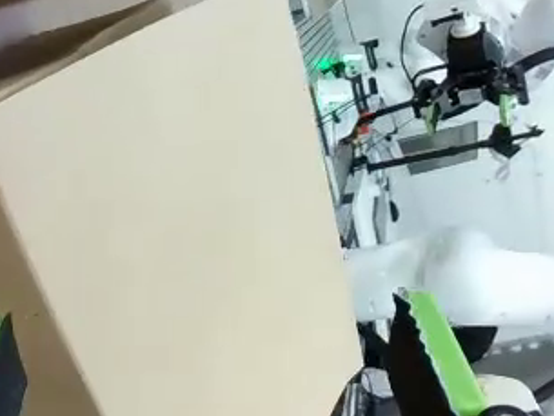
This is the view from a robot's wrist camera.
What is the depth value of the surface at column 104, row 262, in mm? No need to be exact. 211 millimeters.
distance from the surface at column 342, row 106 to the box seen at column 138, row 253, in mm? No need to be exact. 1810 millimeters.
I want to know how far the surface at column 178, row 102 is from the camera. (in mm) No need to be exact. 272 millimeters.
For the surface at column 514, row 307 and the box seen at column 138, row 253, how much farther from the camera is the first, in mm? No need to be exact. 622 millimeters.
